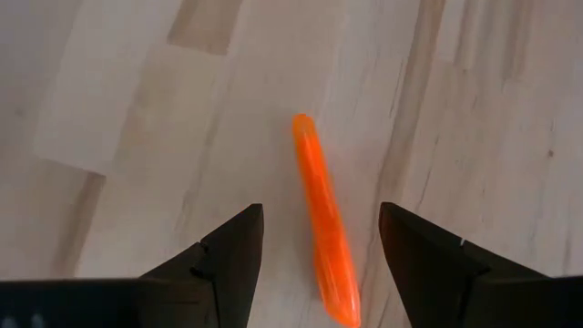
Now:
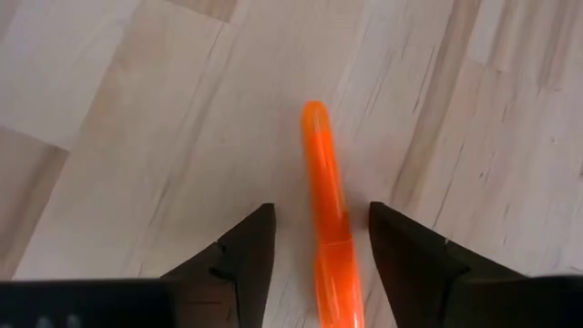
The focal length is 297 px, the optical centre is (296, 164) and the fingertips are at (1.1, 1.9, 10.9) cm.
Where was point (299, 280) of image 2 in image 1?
[302, 267]
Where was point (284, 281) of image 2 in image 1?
[290, 267]
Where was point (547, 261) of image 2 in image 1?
[523, 237]
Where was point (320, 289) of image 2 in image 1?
[320, 274]
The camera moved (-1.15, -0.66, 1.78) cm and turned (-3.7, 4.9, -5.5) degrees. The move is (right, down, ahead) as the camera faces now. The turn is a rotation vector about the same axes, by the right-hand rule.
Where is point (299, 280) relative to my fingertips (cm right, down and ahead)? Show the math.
Match in image 1: (302, 267)
Lens distortion: small
Without the rotation = (302, 267) rotated by (3.7, -4.9, 5.5) degrees = (268, 245)
Disparity in y = 245 - 280 = -35 px
Pixels from centre = 245 - 164 = 81 px
Depth = (focal length * move down - pixels from centre * move ahead) / disparity = (297 * (-0.66) - 81 * 1.78) / (-35) = (-196.02 - 144.18) / (-35) = -340.2 / (-35) = 9.7 cm
Right of the camera = (x - centre x) * depth / focal length = (299 - 296) * 9.7 / 297 = 0.1 cm
Down from the camera = (y - centre y) * depth / focal length = (280 - 164) * 9.7 / 297 = 3.8 cm
Offset = (right, down, depth) - fingertips = (0.1, 3.8, 9.7) - (1.1, 1.9, 10.9) = (-1.0, 1.9, -1.2) cm
Would the fingertips close on that exact spot? maybe
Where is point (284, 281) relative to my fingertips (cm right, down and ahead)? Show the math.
Match in image 1: (290, 267)
Lens distortion: small
Without the rotation = (290, 267) rotated by (3.7, -4.9, 5.5) degrees = (256, 244)
Disparity in y = 244 - 281 = -37 px
Pixels from centre = 244 - 164 = 80 px
Depth = (focal length * move down - pixels from centre * move ahead) / disparity = (297 * (-0.66) - 80 * 1.78) / (-37) = (-196.02 - 142.4) / (-37) = -338.42 / (-37) = 9.1 cm
Right of the camera = (x - centre x) * depth / focal length = (284 - 296) * 9.1 / 297 = -0.4 cm
Down from the camera = (y - centre y) * depth / focal length = (281 - 164) * 9.1 / 297 = 3.6 cm
Offset = (right, down, depth) - fingertips = (-0.4, 3.6, 9.1) - (1.1, 1.9, 10.9) = (-1.5, 1.7, -1.8) cm
Would the fingertips close on that exact spot? maybe
